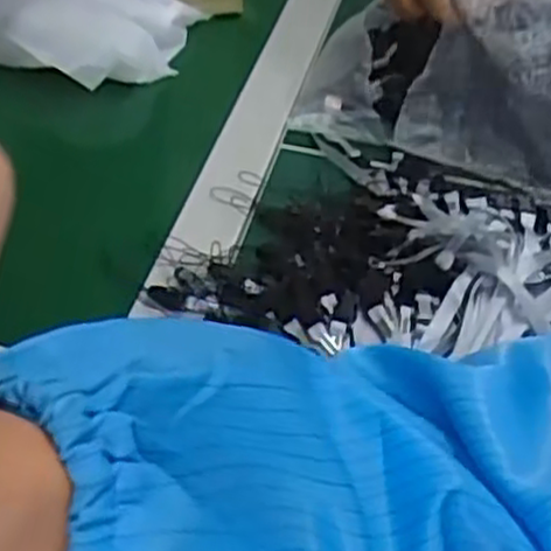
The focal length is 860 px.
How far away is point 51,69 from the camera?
0.609m

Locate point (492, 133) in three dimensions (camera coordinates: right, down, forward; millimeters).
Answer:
(140, -92, 550)

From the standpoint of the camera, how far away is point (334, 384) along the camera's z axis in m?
0.256

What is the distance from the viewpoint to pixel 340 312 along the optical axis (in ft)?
1.369

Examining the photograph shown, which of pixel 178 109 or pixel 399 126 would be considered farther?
pixel 178 109

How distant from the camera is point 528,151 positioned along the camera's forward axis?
0.545m

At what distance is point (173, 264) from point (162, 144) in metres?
0.230

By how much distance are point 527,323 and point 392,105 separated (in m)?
0.251

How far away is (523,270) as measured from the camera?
0.409 metres

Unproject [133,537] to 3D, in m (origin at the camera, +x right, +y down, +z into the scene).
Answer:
(-0.027, 0.049, 0.163)

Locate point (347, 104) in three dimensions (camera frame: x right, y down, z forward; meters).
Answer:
(0.051, -0.121, 0.601)

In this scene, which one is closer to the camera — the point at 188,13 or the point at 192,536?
the point at 192,536

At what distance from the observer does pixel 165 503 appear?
17.2 centimetres

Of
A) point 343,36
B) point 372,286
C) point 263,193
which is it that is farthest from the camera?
point 343,36

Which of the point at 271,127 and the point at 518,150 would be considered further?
the point at 271,127

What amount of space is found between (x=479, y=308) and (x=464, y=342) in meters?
0.020

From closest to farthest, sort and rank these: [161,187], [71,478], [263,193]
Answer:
1. [71,478]
2. [263,193]
3. [161,187]

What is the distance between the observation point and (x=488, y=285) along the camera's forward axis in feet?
1.338

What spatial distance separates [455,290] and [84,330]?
234mm

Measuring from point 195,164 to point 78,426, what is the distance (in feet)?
1.856

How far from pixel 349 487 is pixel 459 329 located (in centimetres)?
17.9

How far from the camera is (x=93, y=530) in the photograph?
0.520ft

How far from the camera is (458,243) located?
1.397 feet
